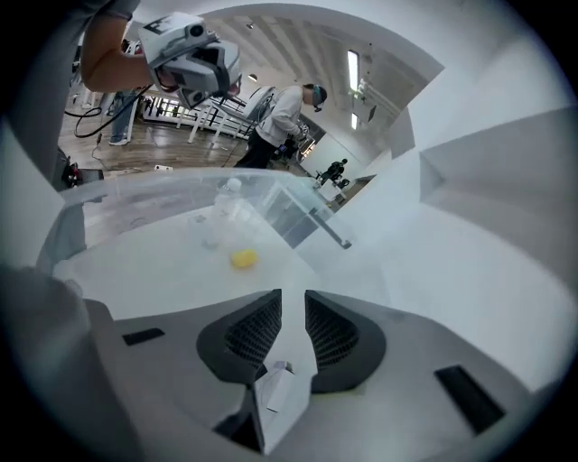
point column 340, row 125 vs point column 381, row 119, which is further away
point column 340, row 125

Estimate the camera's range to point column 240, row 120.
2.44 m

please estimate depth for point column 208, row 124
2.49 m

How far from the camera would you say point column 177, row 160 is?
1.45 m

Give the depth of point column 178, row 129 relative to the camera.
1.85 m

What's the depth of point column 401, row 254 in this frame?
0.36 m

